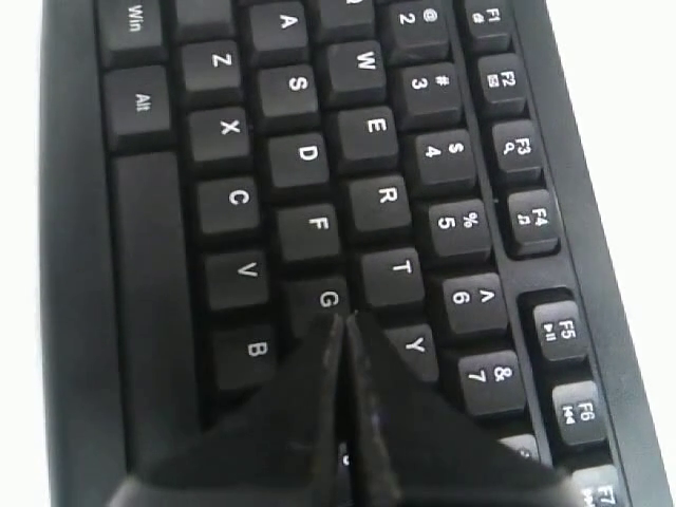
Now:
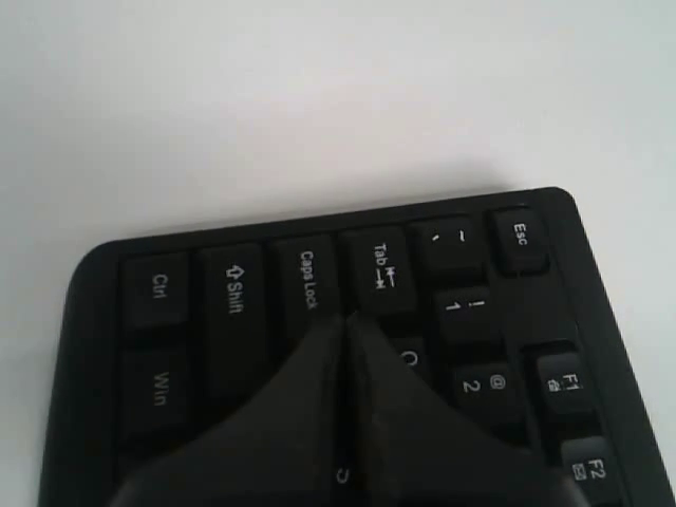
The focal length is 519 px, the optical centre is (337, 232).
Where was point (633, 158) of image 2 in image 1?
out of view
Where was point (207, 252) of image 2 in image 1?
out of view
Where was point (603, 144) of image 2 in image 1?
out of view
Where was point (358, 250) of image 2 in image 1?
out of view
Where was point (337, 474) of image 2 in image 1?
on the gripper
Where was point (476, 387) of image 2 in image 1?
[411, 19]
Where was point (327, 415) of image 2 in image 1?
on the gripper
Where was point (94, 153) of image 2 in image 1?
out of view
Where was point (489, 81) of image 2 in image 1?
out of view
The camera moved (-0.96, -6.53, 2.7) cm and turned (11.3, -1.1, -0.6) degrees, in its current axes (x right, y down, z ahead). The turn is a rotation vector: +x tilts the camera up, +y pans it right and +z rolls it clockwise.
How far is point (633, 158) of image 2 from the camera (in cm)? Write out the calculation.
Match in image 1: out of view, so can't triangulate
Estimated depth ~ 16.4 cm
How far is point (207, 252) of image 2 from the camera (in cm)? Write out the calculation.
Match in image 1: out of view, so can't triangulate
Estimated depth ~ 13.5 cm
